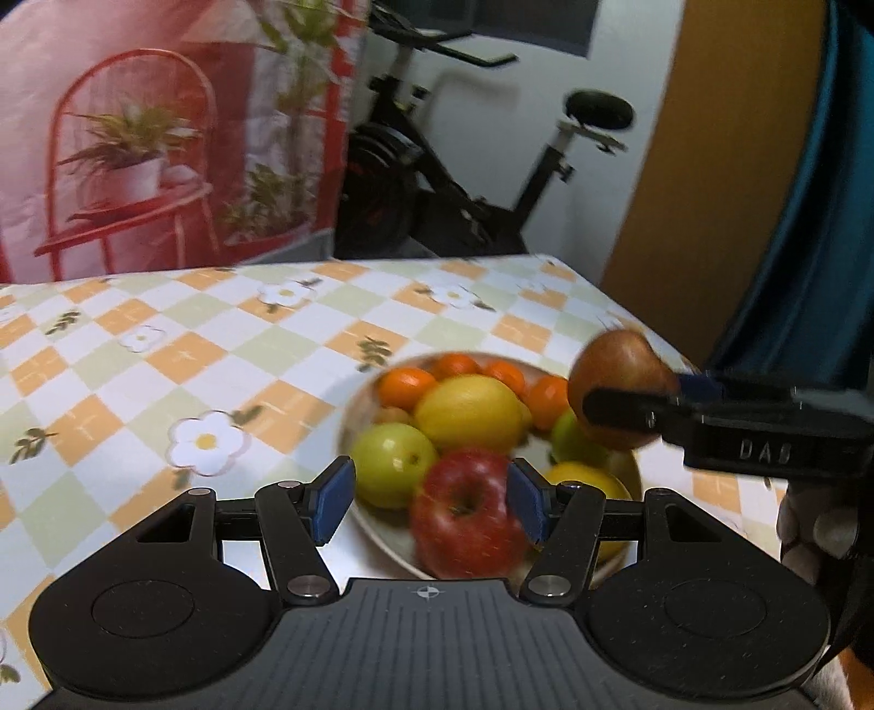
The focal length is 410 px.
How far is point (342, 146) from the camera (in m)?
1.137
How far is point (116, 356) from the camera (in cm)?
27.6
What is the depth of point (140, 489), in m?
0.195
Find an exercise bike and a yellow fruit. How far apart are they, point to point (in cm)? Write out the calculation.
Exercise bike: at (383, 203), depth ≈ 129.2 cm
Yellow fruit: at (468, 410), depth ≈ 22.6 cm
Gap in the image plane ≈ 60.4 cm
Depth gap = 129.2 - 22.6 = 106.6 cm
Straight-line distance = sqrt(gap in the image plane^2 + depth gap^2) = sqrt(60.4^2 + 106.6^2) = 122.5 cm
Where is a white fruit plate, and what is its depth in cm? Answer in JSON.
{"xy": [389, 524], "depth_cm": 21.0}
